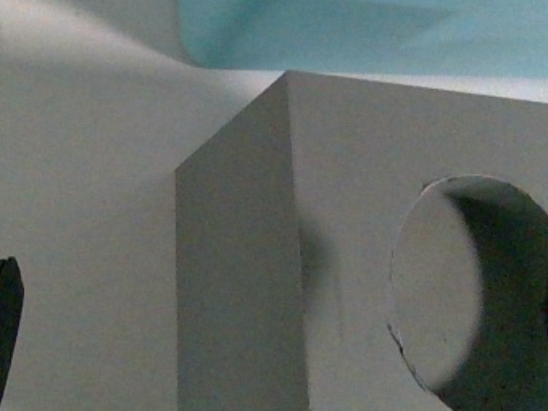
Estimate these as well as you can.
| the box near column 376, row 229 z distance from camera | 124 mm. |
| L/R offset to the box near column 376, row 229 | Right: 23 mm. |
